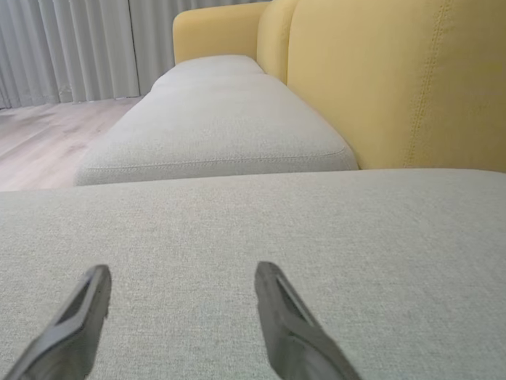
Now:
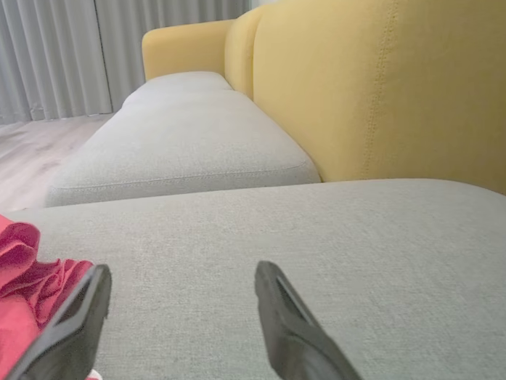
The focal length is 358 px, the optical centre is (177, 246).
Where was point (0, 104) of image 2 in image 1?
[29, 86]
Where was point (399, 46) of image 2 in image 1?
[455, 26]
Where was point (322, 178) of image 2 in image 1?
[361, 165]
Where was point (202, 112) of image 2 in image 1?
[235, 96]
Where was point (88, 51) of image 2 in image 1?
[117, 33]
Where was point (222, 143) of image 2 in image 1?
[256, 127]
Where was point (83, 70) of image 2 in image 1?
[112, 52]
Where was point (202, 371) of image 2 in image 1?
[244, 355]
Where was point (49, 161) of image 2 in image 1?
[76, 143]
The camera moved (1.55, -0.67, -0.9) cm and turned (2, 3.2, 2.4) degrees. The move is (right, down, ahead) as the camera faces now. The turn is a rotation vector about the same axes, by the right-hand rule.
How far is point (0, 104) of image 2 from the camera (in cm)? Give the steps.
Same point in image 1: (29, 86)
Lens distortion: small
Corrected for the turn = (29, 86) rotated by (-2, -3.2, -2.4) degrees = (1, 104)
Disparity in x = 1 - 0 = 1 px, too small to triangulate
Estimated depth ≈ 380.1 cm
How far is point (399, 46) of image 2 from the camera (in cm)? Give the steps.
Same point in image 1: (455, 26)
Lens distortion: too large to triangulate
Estimated depth ≈ 51.2 cm
